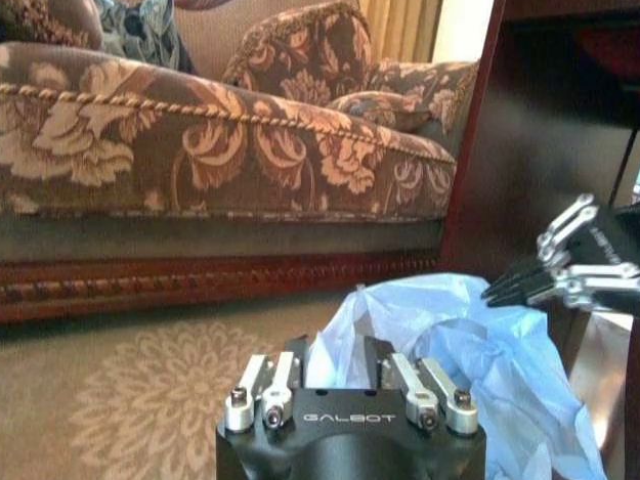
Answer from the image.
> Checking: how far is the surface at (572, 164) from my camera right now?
0.969 meters
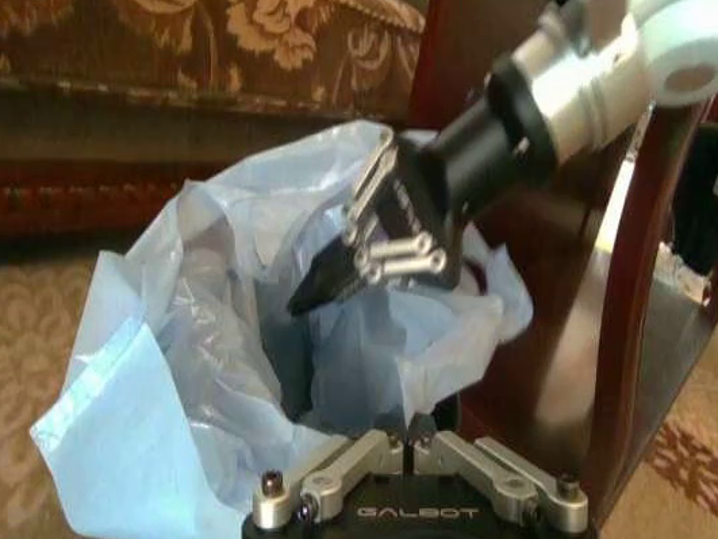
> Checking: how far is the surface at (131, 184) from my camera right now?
0.778 meters
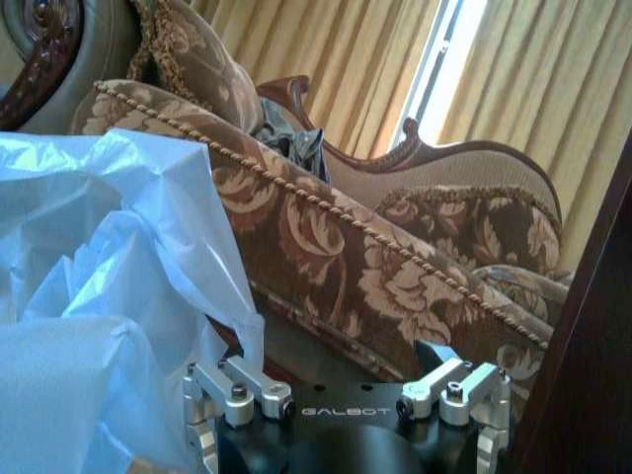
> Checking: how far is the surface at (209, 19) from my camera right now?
2.405 meters
